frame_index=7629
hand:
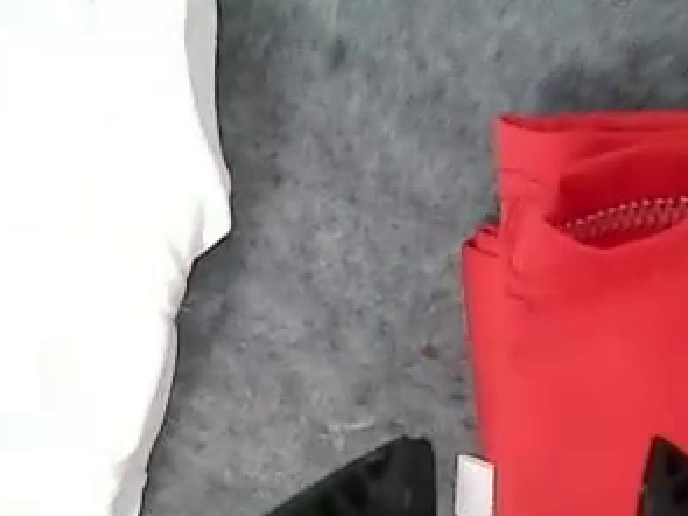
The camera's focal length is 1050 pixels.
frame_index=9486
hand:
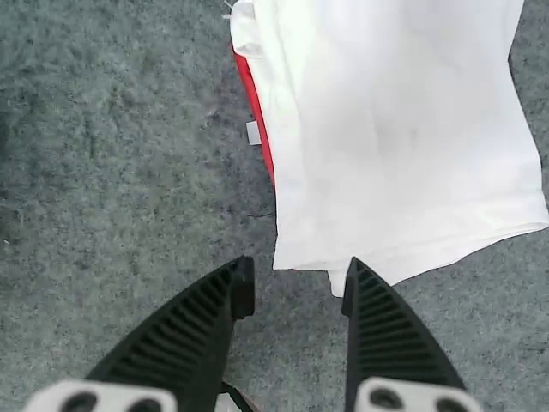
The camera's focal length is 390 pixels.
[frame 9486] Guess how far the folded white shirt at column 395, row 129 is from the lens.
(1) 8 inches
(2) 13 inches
1

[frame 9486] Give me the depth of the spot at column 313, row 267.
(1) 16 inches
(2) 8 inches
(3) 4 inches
2

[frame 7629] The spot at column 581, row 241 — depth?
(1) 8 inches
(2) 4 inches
1

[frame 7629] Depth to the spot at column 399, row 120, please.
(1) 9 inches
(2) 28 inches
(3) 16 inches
1

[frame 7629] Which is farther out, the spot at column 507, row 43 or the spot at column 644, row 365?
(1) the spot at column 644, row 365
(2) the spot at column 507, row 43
2

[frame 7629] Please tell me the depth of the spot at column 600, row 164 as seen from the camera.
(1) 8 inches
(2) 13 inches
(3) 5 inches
1

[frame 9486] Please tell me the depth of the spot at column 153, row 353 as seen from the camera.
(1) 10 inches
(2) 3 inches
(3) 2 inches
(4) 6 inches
2

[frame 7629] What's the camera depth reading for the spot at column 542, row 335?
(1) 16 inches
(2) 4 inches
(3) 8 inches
3

